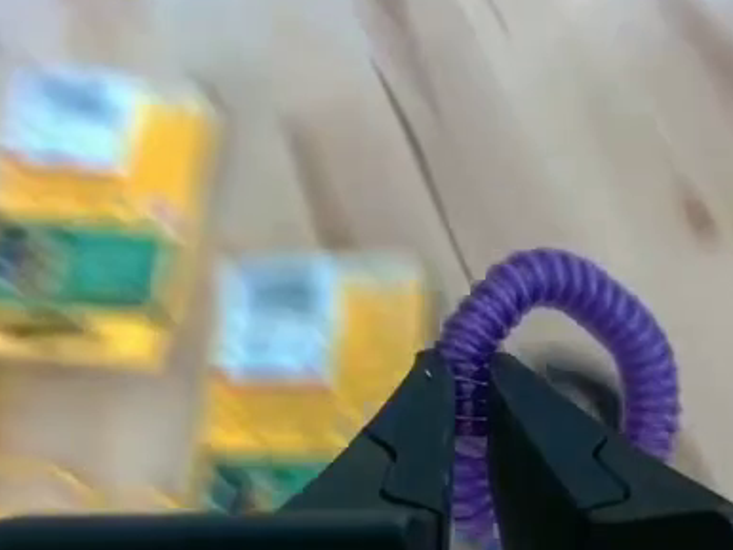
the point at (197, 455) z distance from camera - 21 centimetres
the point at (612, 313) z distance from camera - 10 centimetres
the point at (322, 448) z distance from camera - 18 centimetres
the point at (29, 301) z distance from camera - 21 centimetres
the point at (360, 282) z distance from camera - 21 centimetres
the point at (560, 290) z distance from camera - 10 centimetres
